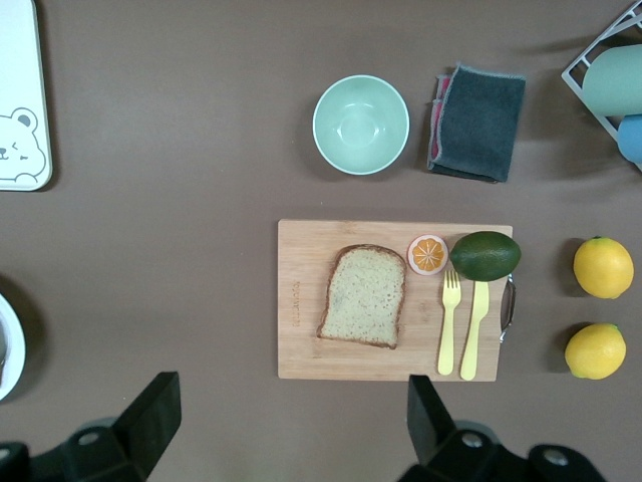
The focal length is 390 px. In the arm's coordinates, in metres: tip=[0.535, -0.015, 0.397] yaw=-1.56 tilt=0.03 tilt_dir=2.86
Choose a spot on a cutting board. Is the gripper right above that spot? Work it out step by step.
Cutting board: pixel (311, 245)
Where the gripper would land: (315, 246)
Error right in the image ≈ -0.005 m
Error up in the image ≈ 0.001 m
Image right, in the arm's axes = (cos(yaw), sin(yaw)) = (cos(-1.56), sin(-1.56)) = (0.011, -1.000)
Image up, in the arm's axes = (-sin(yaw), cos(yaw)) = (1.000, 0.011)
Move = error right × image right + error up × image up = -0.005 × (0.011, -1.000) + 0.001 × (1.000, 0.011) = (0.001, 0.005) m
New position = tip + move = (0.535, -0.015) + (0.001, 0.005) = (0.536, -0.010) m
Length of the move = √(0.001² + 0.005²) = 0.005 m
Lined up (within 0.02 m)? 0.005 < 0.02, so yes
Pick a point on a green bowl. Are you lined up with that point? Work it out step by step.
Green bowl: pixel (359, 121)
Where the gripper would land: (315, 246)
Error right in the image ≈ 0.062 m
Error up in the image ≈ 0.168 m
Image right, in the arm's axes = (cos(yaw), sin(yaw)) = (cos(-1.56), sin(-1.56)) = (0.011, -1.000)
Image up, in the arm's axes = (-sin(yaw), cos(yaw)) = (1.000, 0.011)
Move = error right × image right + error up × image up = 0.062 × (0.011, -1.000) + 0.168 × (1.000, 0.011) = (0.169, -0.060) m
New position = tip + move = (0.535, -0.015) + (0.169, -0.060) = (0.704, -0.075) m
Length of the move = √(0.169² + (-0.060)²) = 0.179 m
Lined up (within 0.02 m)? 0.179 ≥ 0.02, so no
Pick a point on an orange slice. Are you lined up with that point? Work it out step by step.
Orange slice: pixel (428, 250)
Where the gripper would land: (315, 246)
Error right in the image ≈ 0.159 m
Error up in the image ≈ -0.008 m
Image right, in the arm's axes = (cos(yaw), sin(yaw)) = (cos(-1.56), sin(-1.56)) = (0.011, -1.000)
Image up, in the arm's axes = (-sin(yaw), cos(yaw)) = (1.000, 0.011)
Move = error right × image right + error up × image up = 0.159 × (0.011, -1.000) + (-0.008) × (1.000, 0.011) = (-0.006, -0.159) m
New position = tip + move = (0.535, -0.015) + (-0.006, -0.159) = (0.529, -0.174) m
Length of the move = √((-0.006)² + (-0.159)²) = 0.159 m
Lined up (within 0.02 m)? 0.159 ≥ 0.02, so no
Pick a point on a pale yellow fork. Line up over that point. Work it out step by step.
Pale yellow fork: pixel (451, 298)
Where the gripper would land: (315, 246)
Error right in the image ≈ 0.193 m
Error up in the image ≈ -0.077 m
Image right, in the arm's axes = (cos(yaw), sin(yaw)) = (cos(-1.56), sin(-1.56)) = (0.011, -1.000)
Image up, in the arm's axes = (-sin(yaw), cos(yaw)) = (1.000, 0.011)
Move = error right × image right + error up × image up = 0.193 × (0.011, -1.000) + (-0.077) × (1.000, 0.011) = (-0.075, -0.194) m
New position = tip + move = (0.535, -0.015) + (-0.075, -0.194) = (0.460, -0.209) m
Length of the move = √((-0.075)² + (-0.194)²) = 0.208 m
Already lined up (within 0.02 m)? 0.208 ≥ 0.02, so no
